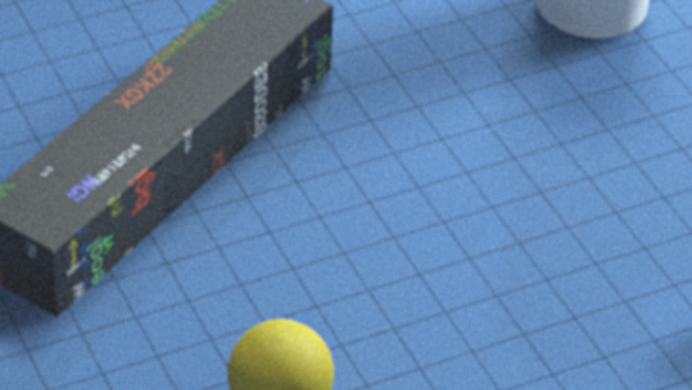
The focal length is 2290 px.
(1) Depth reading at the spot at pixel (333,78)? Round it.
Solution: Around 108 cm.
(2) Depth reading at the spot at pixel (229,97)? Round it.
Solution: Around 101 cm.
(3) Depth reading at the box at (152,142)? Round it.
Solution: Around 98 cm.
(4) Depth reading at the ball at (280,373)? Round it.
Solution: Around 89 cm.
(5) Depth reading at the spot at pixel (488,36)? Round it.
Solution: Around 111 cm.
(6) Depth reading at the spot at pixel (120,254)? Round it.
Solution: Around 98 cm.
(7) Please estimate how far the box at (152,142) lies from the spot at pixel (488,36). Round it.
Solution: Around 20 cm.
